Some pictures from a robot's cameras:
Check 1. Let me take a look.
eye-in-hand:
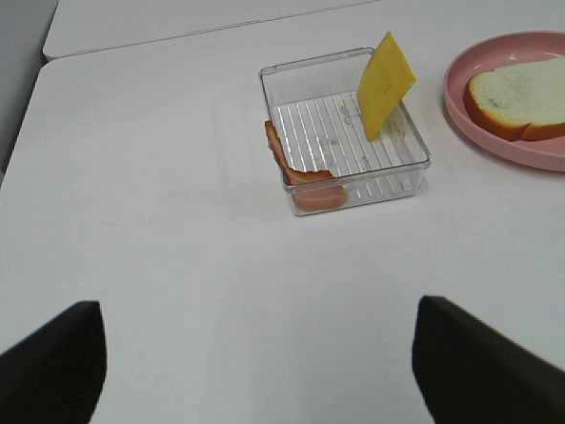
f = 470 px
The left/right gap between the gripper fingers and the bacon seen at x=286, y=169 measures 0.03 m to the right.
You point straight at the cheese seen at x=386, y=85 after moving 0.14 m to the right and 0.02 m up.
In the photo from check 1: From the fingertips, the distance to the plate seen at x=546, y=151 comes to 0.41 m.
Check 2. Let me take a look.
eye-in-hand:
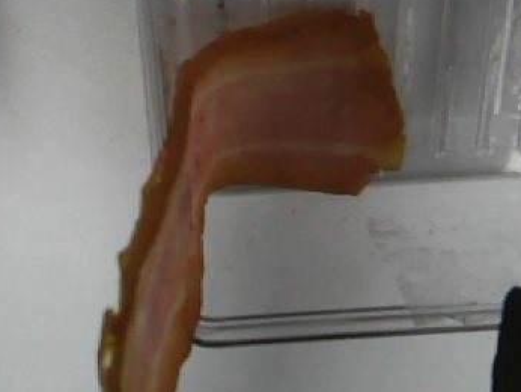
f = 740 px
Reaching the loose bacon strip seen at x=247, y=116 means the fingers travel 0.01 m to the right, 0.02 m up and 0.07 m forward.
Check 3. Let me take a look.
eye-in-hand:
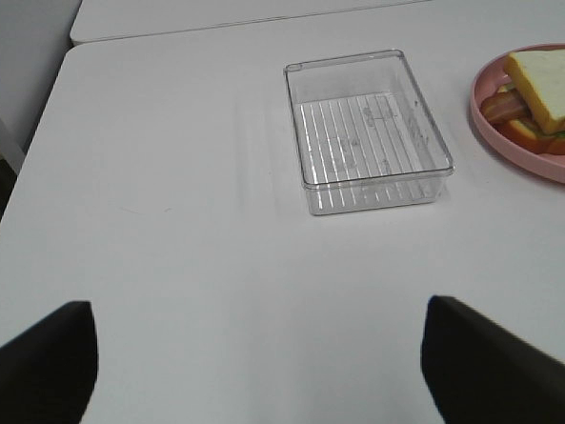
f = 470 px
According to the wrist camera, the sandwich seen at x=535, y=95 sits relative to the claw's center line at 0.01 m up.
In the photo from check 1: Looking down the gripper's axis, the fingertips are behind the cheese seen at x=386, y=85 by 0.39 m.
